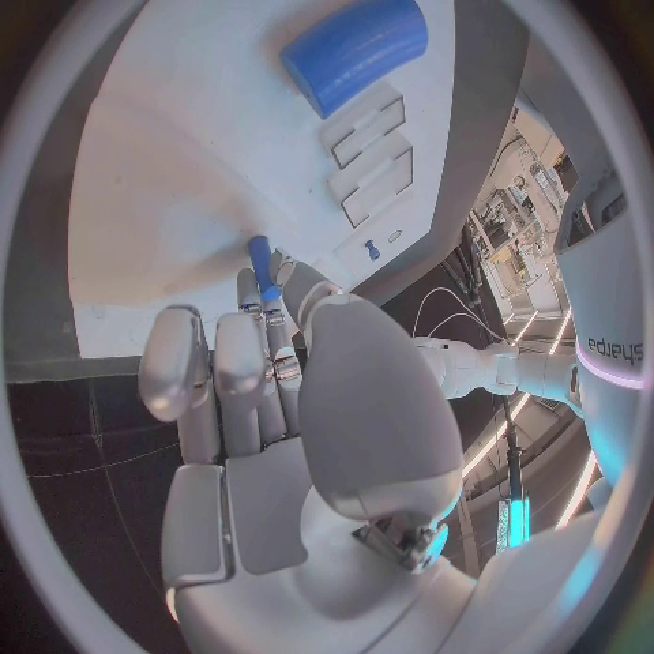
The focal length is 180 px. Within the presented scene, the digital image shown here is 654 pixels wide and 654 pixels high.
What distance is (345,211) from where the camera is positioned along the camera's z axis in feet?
0.452

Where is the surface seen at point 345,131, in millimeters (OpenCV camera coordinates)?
(16, -98, 90)

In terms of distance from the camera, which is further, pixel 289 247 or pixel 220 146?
pixel 289 247

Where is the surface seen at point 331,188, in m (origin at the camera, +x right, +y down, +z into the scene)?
(0.009, -0.087, 0.130)

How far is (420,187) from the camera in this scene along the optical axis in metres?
0.178

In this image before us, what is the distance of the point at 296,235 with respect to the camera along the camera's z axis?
0.536ft

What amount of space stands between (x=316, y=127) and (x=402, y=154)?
6.9 centimetres

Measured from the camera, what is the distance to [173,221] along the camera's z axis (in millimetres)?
88

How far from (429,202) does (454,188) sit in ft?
0.196

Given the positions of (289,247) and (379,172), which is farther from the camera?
(289,247)

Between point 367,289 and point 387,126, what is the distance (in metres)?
0.337

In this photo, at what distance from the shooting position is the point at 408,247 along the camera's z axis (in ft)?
1.054

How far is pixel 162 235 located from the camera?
8.9 cm

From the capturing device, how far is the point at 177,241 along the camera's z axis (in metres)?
0.101

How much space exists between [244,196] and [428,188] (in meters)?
0.217

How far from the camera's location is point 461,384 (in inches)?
12.60

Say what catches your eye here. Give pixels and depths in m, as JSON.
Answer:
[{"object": "slim blue peg", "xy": [262, 267], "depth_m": 0.125}]

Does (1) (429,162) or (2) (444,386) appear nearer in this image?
(1) (429,162)
